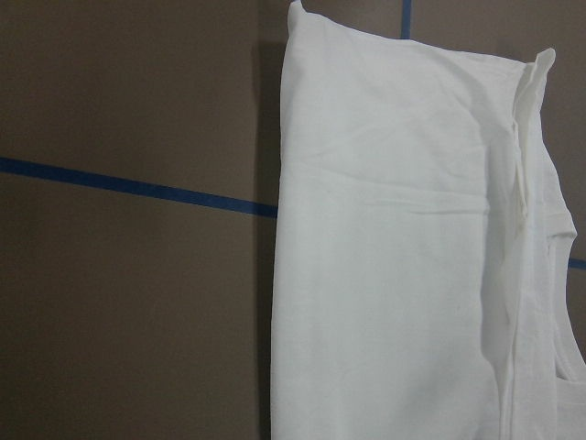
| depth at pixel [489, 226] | 41 cm |
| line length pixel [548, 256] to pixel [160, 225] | 38 cm |
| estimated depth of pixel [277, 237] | 32 cm |
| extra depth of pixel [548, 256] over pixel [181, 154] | 10 cm |
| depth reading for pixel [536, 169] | 45 cm |
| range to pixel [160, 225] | 31 cm |
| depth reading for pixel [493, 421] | 38 cm |
